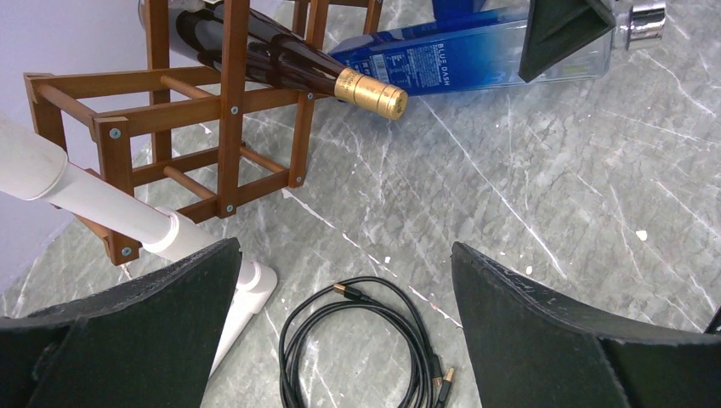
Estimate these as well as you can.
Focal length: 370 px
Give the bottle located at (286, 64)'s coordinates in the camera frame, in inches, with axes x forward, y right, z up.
(14.0, -2.8, 5.4)

